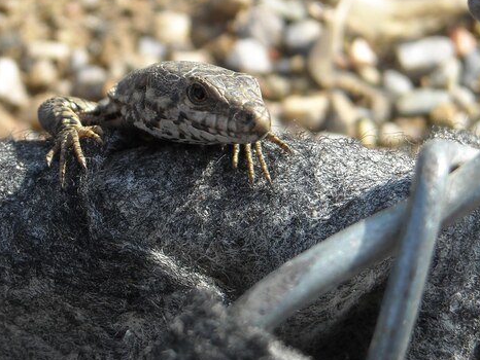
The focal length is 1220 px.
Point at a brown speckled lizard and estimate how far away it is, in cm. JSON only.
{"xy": [169, 112], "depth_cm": 13.6}
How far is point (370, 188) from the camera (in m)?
0.12
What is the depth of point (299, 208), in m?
0.12
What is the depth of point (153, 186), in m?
0.12
